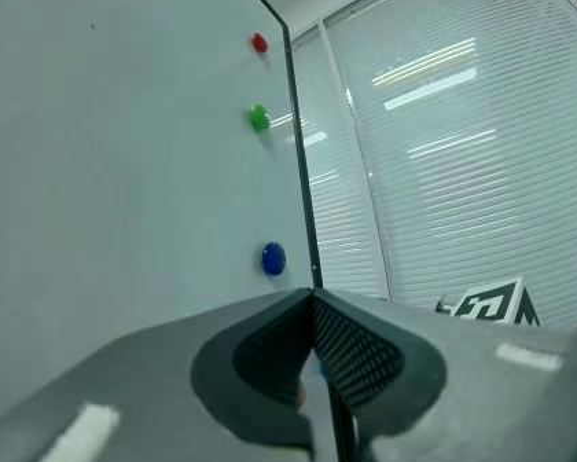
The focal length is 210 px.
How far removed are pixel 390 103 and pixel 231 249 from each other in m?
0.784

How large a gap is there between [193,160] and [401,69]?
868 mm

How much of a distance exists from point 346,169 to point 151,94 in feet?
2.377

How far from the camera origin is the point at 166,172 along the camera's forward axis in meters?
0.128

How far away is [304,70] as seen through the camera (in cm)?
86.9

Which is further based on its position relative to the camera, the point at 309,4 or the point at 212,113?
the point at 309,4

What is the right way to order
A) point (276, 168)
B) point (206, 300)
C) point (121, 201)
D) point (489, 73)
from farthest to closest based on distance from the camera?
point (489, 73) > point (276, 168) > point (206, 300) > point (121, 201)

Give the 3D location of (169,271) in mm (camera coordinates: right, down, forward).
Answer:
(-75, 28, 126)

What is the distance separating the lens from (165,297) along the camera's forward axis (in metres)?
0.121

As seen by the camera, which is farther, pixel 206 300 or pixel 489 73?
pixel 489 73

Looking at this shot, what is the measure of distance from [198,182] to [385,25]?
3.527 ft

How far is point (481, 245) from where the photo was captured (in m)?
0.483

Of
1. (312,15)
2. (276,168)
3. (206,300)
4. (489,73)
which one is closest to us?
(206,300)

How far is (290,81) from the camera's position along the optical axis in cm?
28.3

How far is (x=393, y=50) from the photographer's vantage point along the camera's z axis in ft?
1.885

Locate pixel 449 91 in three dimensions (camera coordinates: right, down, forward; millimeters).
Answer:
(557, -455, 480)

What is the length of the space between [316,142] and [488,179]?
26.21 inches

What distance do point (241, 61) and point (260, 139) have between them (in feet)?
0.344

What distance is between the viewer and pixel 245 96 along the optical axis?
0.641 feet

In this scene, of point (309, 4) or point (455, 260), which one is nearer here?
point (455, 260)

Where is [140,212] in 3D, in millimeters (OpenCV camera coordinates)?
(-90, -8, 114)

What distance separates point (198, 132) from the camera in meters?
0.149

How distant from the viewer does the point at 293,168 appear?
255 mm
